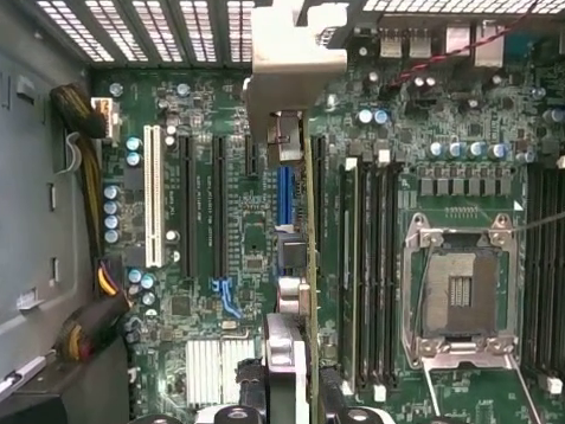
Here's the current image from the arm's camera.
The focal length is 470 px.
Q1. What's the distance from my viewpoint to the motherboard seen at x=238, y=235, in inches?
A1. 11.7 inches.

Q2. Between the spot at x=68, y=287 and the spot at x=323, y=244, which is nearer the lens?
A2. The spot at x=68, y=287.

Q3. Estimate the camera's range to the spot at x=448, y=128. I need it in inches.
A3. 12.1 inches.

Q4. In this picture, how far from the camera is the spot at x=113, y=230, in inches?
A4. 11.2 inches.

Q5. distance from camera to the spot at x=461, y=44, in inches?
A5. 11.0 inches.

Q6. how far away is the spot at x=526, y=36 from the camera in this shot
I need it in inches.
A6. 11.8 inches.

Q7. Give me the range from the camera to the spot at x=345, y=200. I need it in inches.
A7. 11.7 inches.

